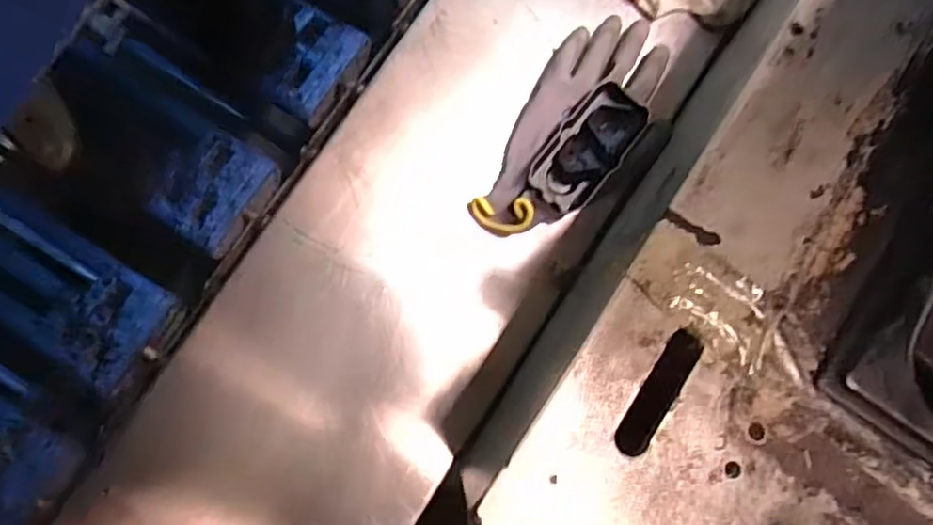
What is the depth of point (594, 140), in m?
0.526
